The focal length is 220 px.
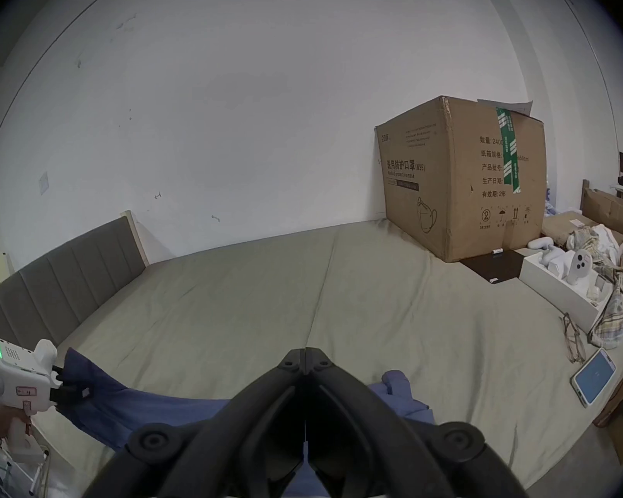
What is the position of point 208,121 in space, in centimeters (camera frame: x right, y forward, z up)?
(-53.0, 94.5, 67.9)

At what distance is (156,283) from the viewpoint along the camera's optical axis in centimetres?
83.2

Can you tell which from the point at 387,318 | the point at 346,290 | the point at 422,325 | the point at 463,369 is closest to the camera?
the point at 463,369

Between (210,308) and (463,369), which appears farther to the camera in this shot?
(210,308)

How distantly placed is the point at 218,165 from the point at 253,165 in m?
0.187

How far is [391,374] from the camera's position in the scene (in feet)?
0.912

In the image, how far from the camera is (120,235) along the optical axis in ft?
3.118

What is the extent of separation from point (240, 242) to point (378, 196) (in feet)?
2.610

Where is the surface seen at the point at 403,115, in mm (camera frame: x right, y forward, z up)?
(350, 689, 506)

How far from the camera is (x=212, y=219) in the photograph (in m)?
1.132

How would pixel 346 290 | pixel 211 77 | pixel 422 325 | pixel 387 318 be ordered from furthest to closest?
1. pixel 211 77
2. pixel 346 290
3. pixel 387 318
4. pixel 422 325

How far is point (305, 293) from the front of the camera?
57.7cm

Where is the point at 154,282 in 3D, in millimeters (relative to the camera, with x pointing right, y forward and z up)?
(-742, 857, -149)

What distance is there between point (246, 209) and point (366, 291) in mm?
824

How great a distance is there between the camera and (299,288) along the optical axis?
0.610 meters

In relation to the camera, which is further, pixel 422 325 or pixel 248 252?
pixel 248 252

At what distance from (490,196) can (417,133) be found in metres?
0.318

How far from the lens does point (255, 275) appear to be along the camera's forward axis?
0.733 m

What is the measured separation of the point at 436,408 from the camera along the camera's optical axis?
224 millimetres

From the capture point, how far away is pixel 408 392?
0.797 feet

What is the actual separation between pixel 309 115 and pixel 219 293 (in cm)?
92.2

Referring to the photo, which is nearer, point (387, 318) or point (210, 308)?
point (387, 318)

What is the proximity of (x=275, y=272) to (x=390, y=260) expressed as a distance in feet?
1.255
